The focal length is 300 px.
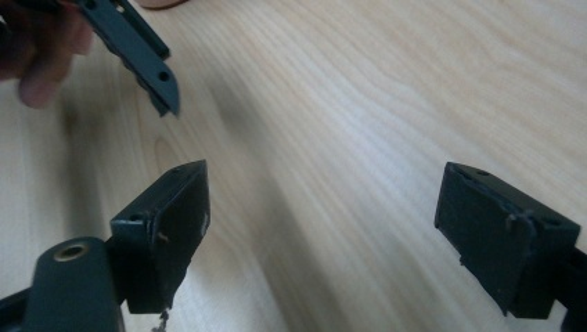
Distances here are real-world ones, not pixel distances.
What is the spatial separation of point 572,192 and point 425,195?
58mm

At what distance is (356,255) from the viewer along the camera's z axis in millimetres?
123

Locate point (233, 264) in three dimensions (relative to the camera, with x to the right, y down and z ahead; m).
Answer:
(-0.026, 0.043, 0.129)

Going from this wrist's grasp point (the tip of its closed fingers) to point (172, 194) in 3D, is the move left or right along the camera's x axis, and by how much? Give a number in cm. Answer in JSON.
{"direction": "left", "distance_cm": 3.7}

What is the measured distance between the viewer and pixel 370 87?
6.50 inches

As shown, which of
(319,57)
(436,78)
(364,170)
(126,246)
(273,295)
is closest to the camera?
(126,246)

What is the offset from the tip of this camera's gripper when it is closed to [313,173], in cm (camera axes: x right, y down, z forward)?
(0.1, -0.3, 3.2)

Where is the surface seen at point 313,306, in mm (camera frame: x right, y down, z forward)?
(8, 55, 116)

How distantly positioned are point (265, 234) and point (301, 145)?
4.8cm

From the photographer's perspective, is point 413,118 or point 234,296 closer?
point 234,296

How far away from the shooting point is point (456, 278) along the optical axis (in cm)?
11.4

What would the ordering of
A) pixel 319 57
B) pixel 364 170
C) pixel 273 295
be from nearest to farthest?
pixel 273 295
pixel 364 170
pixel 319 57

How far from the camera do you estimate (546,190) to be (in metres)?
0.125

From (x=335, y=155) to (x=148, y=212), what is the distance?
3.94 inches

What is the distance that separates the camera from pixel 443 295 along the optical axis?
0.112 meters

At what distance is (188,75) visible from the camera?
19.1 cm

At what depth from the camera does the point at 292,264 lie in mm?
125

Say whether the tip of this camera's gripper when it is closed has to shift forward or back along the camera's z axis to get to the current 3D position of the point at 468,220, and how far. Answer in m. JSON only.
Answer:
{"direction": "back", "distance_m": 0.034}

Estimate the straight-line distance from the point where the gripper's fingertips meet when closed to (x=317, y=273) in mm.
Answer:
39

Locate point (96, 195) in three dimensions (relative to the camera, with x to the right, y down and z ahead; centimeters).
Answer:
(-10.3, 1.6, 15.7)

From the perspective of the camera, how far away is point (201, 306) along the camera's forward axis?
123mm

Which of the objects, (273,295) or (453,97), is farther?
(453,97)

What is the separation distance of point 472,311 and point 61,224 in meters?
0.189

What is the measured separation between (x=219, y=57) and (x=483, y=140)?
6.26 inches

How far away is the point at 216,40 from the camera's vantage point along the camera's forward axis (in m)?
0.204

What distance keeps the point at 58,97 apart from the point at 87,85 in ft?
0.067
